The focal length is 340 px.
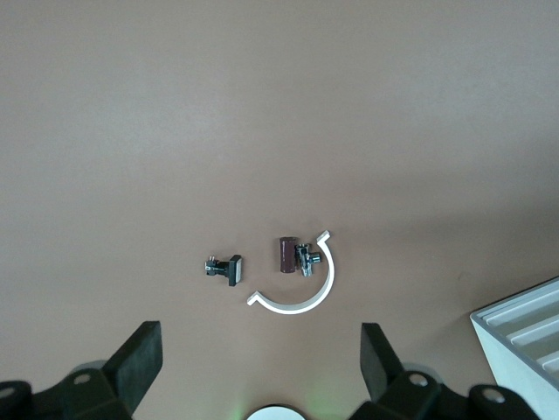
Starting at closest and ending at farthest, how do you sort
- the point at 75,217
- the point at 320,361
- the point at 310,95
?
the point at 310,95 < the point at 75,217 < the point at 320,361

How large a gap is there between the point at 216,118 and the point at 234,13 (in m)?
0.17

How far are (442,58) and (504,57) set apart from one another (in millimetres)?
103

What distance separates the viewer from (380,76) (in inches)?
22.30

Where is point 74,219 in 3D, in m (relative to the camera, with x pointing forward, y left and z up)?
(0.616, 0.380, -0.010)

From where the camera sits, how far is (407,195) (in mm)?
606

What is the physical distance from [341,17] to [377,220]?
345 mm

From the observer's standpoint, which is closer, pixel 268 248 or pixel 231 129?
pixel 231 129

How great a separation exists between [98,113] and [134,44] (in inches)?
5.20

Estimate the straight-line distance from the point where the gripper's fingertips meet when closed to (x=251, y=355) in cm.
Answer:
55.2

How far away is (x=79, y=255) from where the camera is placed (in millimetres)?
629

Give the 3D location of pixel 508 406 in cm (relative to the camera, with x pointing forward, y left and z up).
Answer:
(9.2, -6.2, -5.3)

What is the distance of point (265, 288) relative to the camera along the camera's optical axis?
641 mm

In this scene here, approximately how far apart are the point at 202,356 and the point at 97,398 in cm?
62.9

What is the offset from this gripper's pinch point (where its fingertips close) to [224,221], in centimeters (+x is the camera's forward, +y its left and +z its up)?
(45.1, 9.4, 4.8)

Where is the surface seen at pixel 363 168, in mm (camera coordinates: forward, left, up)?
(596, -144, 80)

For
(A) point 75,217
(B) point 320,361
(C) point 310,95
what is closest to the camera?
(C) point 310,95

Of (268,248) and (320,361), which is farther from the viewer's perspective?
(320,361)

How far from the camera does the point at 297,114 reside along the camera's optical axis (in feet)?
1.90

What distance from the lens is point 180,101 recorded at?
1.885 ft

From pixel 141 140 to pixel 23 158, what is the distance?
215 millimetres

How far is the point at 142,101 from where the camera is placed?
0.57m

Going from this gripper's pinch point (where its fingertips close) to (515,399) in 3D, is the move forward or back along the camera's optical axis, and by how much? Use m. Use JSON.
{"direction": "back", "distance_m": 0.069}

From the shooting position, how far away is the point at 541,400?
50.0 centimetres

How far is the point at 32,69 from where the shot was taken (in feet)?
1.85

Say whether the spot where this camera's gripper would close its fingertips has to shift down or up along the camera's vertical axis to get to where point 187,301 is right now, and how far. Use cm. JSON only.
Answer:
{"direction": "down", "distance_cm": 10.5}
